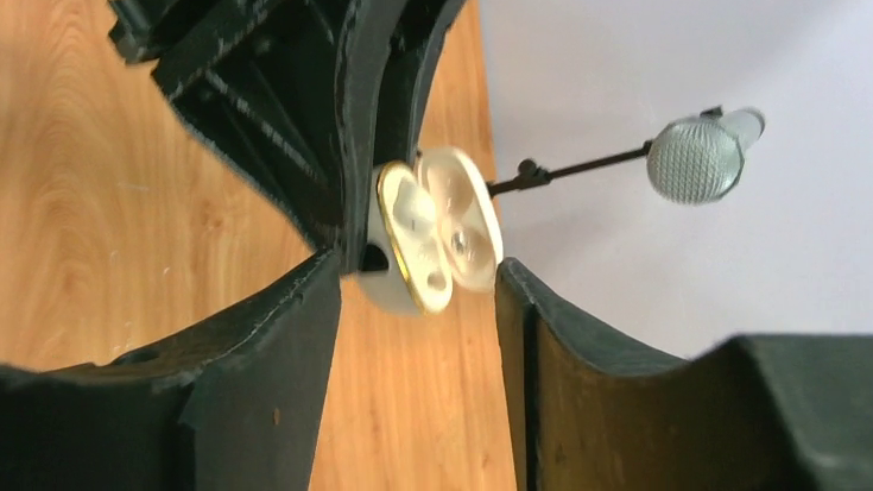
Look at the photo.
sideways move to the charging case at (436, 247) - right 0.2 inches
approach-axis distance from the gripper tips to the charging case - 0.8 inches
